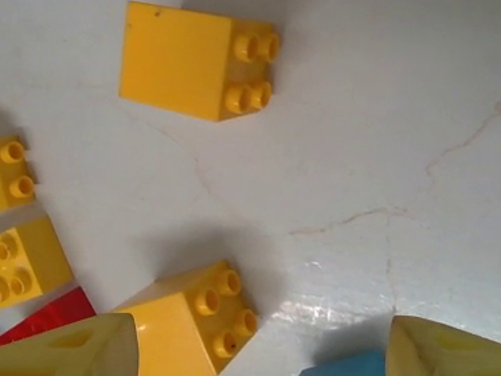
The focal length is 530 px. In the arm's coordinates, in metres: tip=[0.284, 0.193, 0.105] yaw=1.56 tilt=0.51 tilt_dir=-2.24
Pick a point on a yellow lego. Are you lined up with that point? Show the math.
Yellow lego: at (194, 61)
Going straight down, the gripper lands at: (374, 211)
Error right in the image ~ -0.050 m
Error up in the image ~ 0.049 m
Image right, in the arm's axes = (cos(yaw), sin(yaw)) = (cos(1.56), sin(1.56)) = (0.011, 1.000)
Image up, in the arm's axes = (-sin(yaw), cos(yaw)) = (-1.000, 0.011)
Move = error right * image right + error up * image up = -0.050 * (0.011, 1.000) + 0.049 * (-1.000, 0.011) = (-0.050, -0.049) m
Goal = tip + move = (0.284, 0.193) + (-0.050, -0.049) = (0.234, 0.144) m
Length of the move = sqrt((-0.050)**2 + (-0.049)**2) = 0.070 m
Lined up (within 0.02 m)? 0.070 >= 0.02, so no
